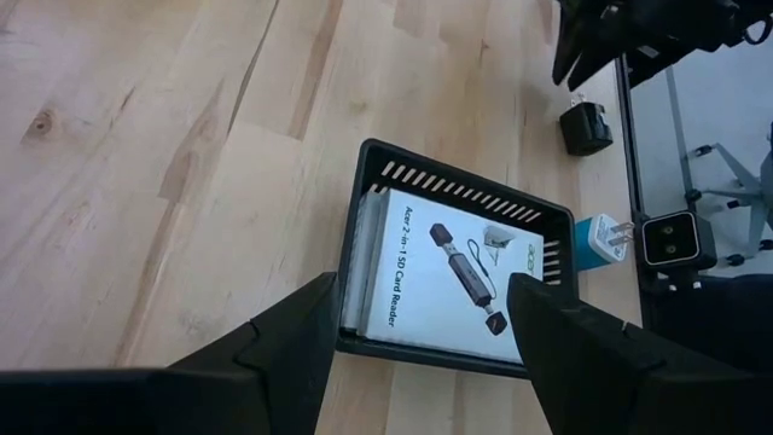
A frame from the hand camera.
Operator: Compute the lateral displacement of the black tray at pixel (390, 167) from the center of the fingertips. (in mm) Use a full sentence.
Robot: Centering the tool tip on the black tray at pixel (390, 167) calls for a sideways translation of 10 mm to the left.
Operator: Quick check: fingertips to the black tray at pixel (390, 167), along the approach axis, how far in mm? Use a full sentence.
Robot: In the pointing direction, the distance still to close between the jaws and the black tray at pixel (390, 167) is 136 mm.
